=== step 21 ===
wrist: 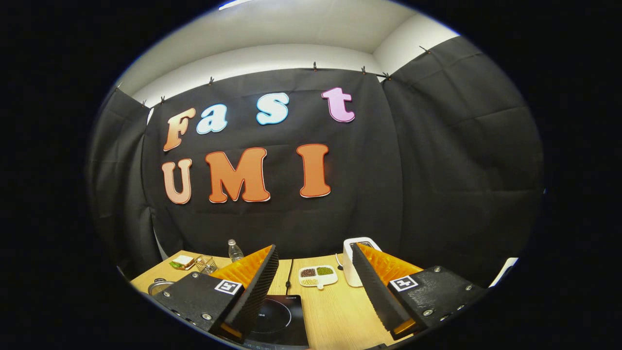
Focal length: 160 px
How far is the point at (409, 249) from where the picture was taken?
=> 0.701 m
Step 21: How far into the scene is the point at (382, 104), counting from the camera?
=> 0.856 m
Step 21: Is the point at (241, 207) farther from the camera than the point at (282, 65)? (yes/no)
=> No
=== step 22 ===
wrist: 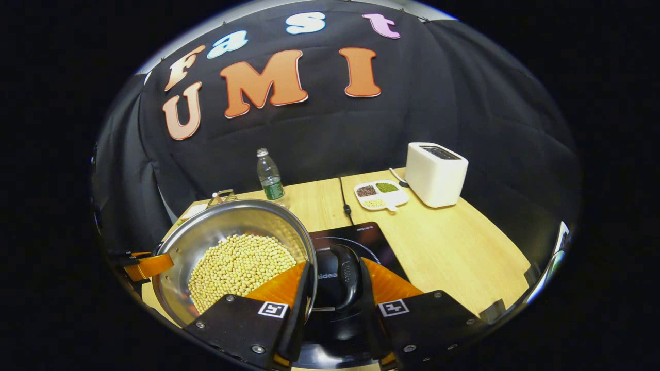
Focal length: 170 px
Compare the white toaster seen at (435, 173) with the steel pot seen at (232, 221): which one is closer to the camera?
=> The steel pot
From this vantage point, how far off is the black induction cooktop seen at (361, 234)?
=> 0.318 m
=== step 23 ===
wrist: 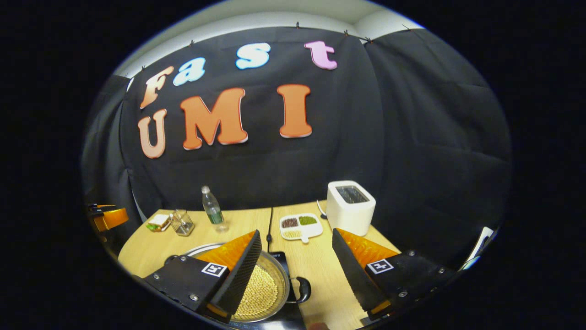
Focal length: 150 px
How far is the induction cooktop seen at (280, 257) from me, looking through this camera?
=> 0.332 m
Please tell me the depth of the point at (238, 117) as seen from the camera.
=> 0.628 m
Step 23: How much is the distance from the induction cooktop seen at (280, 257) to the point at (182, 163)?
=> 0.711 m
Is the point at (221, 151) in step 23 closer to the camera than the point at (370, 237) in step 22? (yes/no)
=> No
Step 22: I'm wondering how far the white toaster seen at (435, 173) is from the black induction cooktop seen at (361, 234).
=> 0.253 m
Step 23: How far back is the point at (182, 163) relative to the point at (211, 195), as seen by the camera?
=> 0.155 m
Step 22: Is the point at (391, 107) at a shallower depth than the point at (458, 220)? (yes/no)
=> No
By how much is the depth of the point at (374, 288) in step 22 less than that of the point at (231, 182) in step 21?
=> 0.661 m
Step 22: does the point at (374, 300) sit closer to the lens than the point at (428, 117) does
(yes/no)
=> Yes
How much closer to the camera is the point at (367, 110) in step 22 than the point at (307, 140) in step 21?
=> 0.189 m
